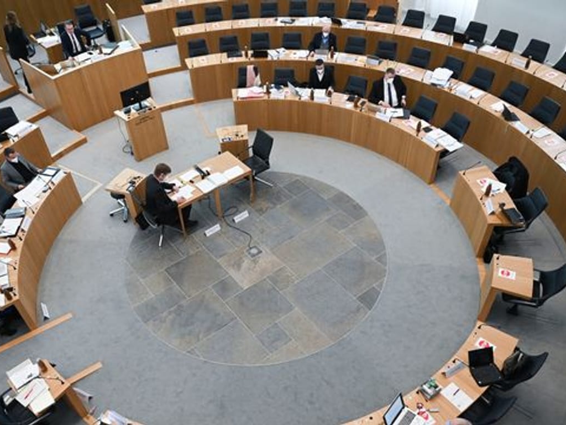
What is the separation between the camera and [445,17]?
45.1 ft

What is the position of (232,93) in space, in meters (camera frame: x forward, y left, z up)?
(12.36, 1.32, 3.09)

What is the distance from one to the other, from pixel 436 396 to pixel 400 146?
6.03 m

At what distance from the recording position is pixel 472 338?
659cm

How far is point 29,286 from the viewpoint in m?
7.92

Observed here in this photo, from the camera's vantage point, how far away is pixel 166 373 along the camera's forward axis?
716cm

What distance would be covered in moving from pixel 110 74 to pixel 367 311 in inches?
352

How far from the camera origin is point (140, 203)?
9.16 metres

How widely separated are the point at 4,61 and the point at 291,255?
1018cm

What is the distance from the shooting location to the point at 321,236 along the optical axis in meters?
9.38

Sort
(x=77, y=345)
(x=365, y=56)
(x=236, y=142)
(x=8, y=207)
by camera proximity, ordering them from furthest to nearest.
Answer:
(x=365, y=56) → (x=236, y=142) → (x=8, y=207) → (x=77, y=345)

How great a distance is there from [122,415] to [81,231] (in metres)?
4.18

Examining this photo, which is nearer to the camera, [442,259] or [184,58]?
[442,259]

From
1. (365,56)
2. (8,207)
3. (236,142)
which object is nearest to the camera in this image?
(8,207)

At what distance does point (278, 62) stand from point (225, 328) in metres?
7.65

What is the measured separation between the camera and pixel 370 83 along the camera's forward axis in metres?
12.5

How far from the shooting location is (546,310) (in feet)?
26.2

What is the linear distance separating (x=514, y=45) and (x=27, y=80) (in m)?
13.1

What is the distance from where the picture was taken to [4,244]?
7884mm

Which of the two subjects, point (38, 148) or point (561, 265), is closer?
point (561, 265)

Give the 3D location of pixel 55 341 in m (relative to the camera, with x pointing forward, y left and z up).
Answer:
(7.53, 3.68, -2.09)

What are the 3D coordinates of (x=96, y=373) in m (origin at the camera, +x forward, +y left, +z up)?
(7.14, 2.85, -2.46)

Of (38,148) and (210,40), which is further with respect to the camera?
(210,40)
